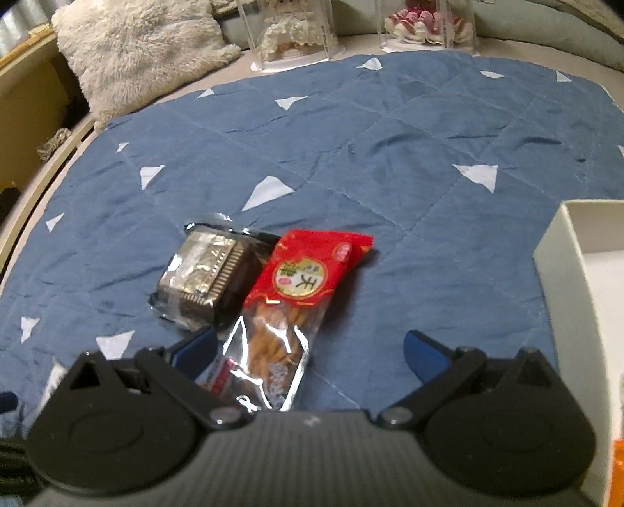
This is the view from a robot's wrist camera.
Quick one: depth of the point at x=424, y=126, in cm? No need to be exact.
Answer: I'd say 23 centimeters.
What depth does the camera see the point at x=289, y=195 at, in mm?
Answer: Roughly 226 millimeters from the viewpoint.
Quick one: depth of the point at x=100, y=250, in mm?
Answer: Around 233 millimeters.
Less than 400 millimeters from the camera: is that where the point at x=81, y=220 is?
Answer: Yep.
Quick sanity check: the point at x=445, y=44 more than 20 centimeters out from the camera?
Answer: Yep.
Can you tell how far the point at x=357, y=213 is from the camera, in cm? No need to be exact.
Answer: 20 centimeters or so.
